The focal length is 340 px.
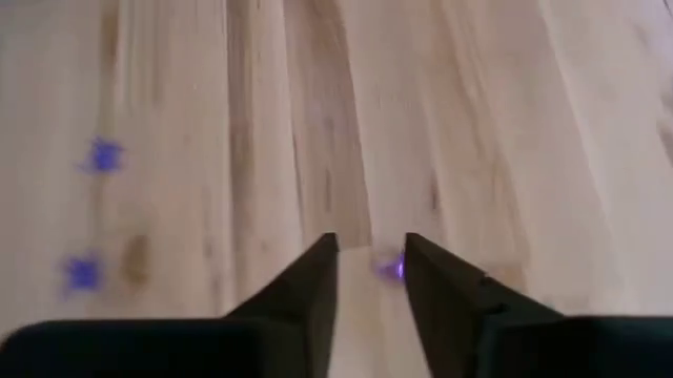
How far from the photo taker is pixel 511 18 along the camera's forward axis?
0.756ft

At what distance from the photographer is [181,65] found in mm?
248

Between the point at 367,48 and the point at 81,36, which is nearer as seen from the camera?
the point at 367,48

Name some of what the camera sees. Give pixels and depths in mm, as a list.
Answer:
- purple spider (391,270): 199 mm

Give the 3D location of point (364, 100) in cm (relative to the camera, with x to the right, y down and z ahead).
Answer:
(1.4, -5.9, 22.7)

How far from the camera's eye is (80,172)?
23.5cm

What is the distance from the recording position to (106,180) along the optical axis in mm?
231

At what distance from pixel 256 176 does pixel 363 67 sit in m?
0.104

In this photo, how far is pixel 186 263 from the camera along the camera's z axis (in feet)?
0.694

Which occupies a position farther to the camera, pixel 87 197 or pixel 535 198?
pixel 87 197

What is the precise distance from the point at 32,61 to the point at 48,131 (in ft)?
0.218

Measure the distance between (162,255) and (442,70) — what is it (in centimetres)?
21.7

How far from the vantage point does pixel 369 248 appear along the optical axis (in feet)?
0.665

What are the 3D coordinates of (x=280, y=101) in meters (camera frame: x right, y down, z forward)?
(-0.043, -0.060, 0.233)

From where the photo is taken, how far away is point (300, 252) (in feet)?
0.677

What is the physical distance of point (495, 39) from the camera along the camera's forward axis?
228mm

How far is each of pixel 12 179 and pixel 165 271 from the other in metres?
0.140
